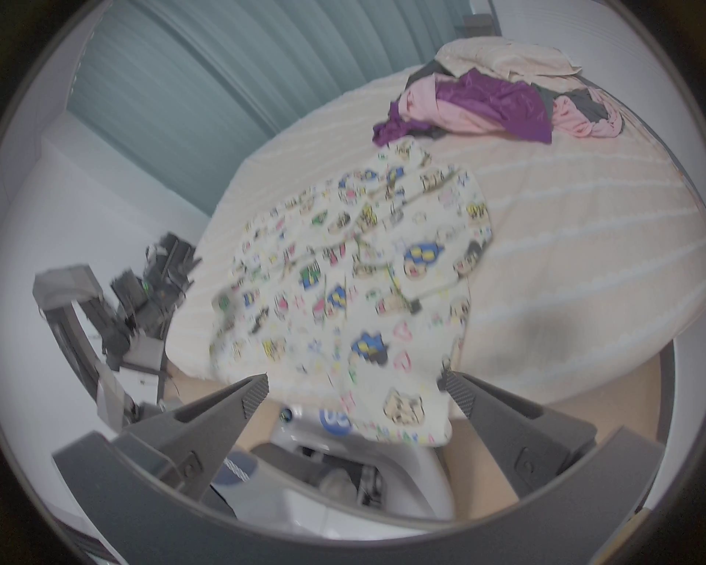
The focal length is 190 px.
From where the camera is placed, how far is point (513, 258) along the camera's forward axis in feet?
0.63

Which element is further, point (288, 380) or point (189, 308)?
point (189, 308)

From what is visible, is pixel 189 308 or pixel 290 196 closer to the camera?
pixel 290 196

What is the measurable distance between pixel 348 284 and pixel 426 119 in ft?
1.24

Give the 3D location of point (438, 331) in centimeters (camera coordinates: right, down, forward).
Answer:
(9.2, 5.2, 18.8)

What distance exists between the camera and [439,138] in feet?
1.07

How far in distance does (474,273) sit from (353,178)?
0.30 m

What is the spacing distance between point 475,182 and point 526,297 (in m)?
0.17

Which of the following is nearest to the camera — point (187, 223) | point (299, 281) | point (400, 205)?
point (400, 205)

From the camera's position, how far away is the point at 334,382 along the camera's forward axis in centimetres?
22.8

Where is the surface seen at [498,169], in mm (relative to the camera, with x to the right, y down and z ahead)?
(247, -191, 242)

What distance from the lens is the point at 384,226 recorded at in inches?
12.08

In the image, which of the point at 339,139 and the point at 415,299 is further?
the point at 339,139

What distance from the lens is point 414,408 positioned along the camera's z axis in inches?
6.95

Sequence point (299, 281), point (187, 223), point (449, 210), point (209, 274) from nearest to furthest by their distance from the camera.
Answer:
point (449, 210), point (299, 281), point (209, 274), point (187, 223)

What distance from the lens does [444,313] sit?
19.6 cm

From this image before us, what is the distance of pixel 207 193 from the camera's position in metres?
1.78

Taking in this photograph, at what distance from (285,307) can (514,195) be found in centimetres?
42.3

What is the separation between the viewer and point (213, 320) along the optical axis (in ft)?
1.54

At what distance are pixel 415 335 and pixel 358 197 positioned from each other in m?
0.28

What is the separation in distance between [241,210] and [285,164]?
26.6cm

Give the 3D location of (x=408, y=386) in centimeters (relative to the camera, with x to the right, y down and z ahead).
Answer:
(6.1, 11.3, 18.6)

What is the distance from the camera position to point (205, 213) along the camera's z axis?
2061 mm
